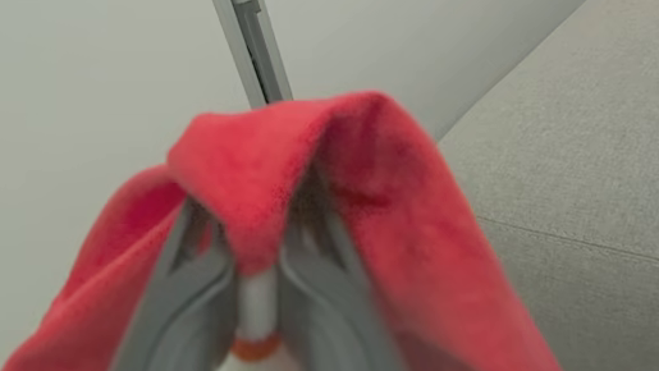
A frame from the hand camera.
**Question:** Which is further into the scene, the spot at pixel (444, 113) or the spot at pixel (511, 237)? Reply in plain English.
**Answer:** Of the two, the spot at pixel (444, 113) and the spot at pixel (511, 237), the farther is the spot at pixel (444, 113).

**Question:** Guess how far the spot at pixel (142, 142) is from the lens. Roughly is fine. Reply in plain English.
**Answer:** Seen from the camera, the spot at pixel (142, 142) lies at a depth of 26 inches.

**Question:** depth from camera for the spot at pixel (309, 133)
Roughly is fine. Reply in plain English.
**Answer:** The camera sees the spot at pixel (309, 133) at a depth of 4 inches.

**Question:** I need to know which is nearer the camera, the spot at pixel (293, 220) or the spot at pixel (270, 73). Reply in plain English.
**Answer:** From the camera's viewpoint, the closer of the spot at pixel (293, 220) and the spot at pixel (270, 73) is the spot at pixel (293, 220).

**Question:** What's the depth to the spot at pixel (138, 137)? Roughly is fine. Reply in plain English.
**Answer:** By my estimate, the spot at pixel (138, 137) is 26 inches from the camera.

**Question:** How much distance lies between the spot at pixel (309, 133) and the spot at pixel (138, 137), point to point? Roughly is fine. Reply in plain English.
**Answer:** In the real scene, the spot at pixel (309, 133) and the spot at pixel (138, 137) are separated by 24 inches, point to point.

